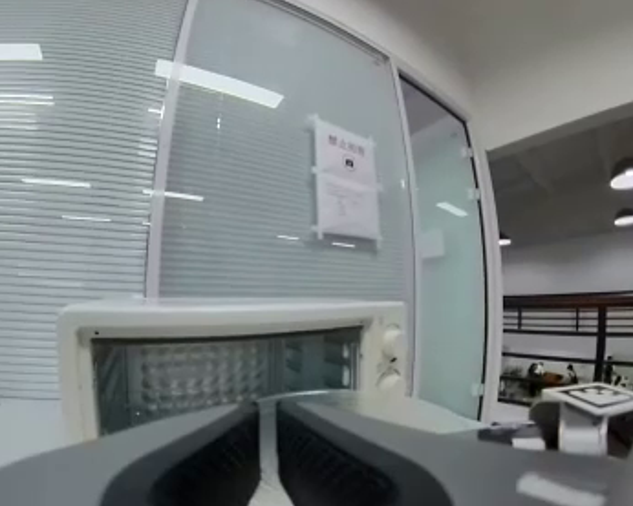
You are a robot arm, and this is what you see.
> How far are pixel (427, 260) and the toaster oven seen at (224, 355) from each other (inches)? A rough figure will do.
49 in
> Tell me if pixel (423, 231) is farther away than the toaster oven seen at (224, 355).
Yes
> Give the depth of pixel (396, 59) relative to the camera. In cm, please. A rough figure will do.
148 cm
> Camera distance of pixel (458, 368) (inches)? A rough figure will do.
63 in
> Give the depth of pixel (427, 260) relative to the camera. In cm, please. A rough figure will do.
144 cm
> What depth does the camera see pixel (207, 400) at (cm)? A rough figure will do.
44 cm
